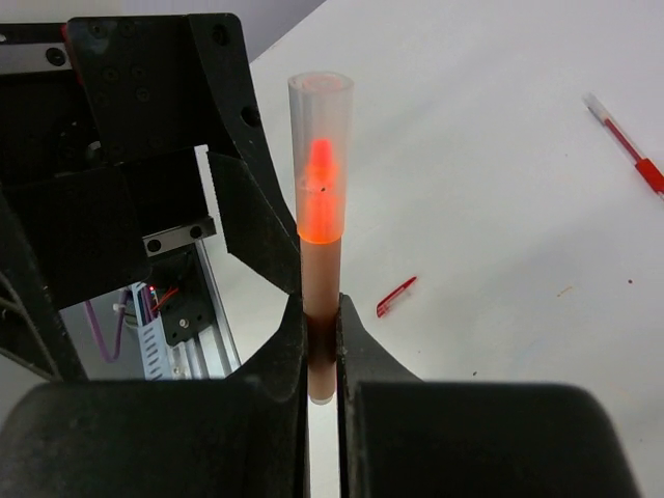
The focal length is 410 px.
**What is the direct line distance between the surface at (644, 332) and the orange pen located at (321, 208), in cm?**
approx 31.1 centimeters

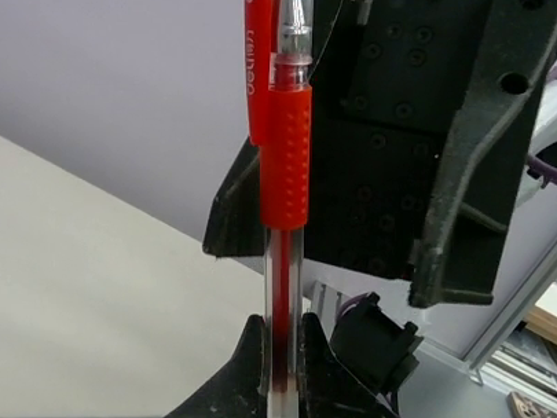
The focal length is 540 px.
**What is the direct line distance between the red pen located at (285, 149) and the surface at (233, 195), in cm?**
approx 1.9 centimeters

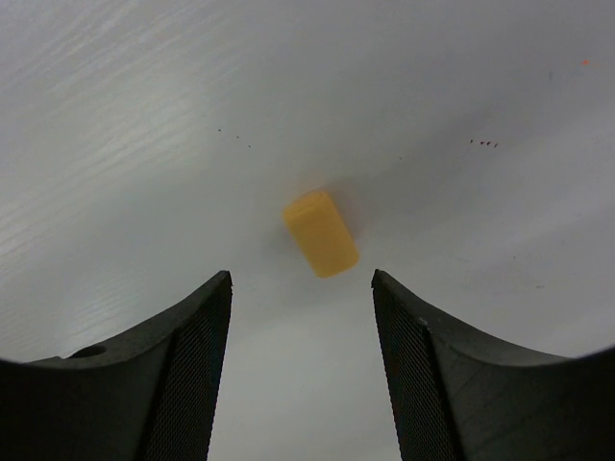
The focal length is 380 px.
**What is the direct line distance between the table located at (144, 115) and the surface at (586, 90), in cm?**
approx 19.1 centimeters

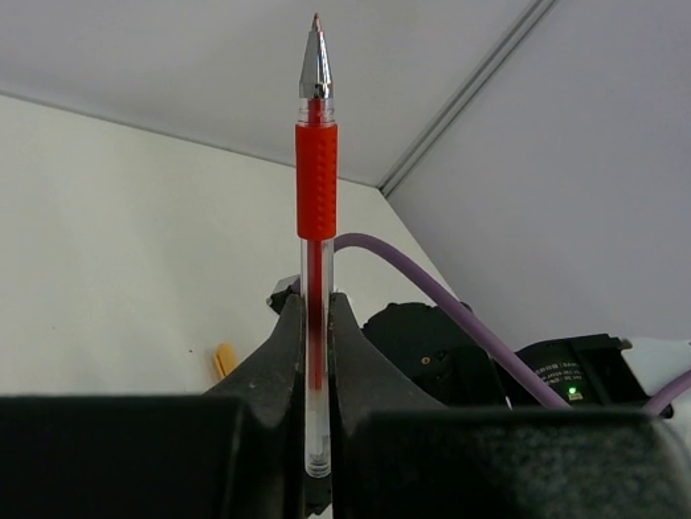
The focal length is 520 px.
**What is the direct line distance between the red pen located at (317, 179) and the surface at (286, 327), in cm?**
approx 3.4 centimeters

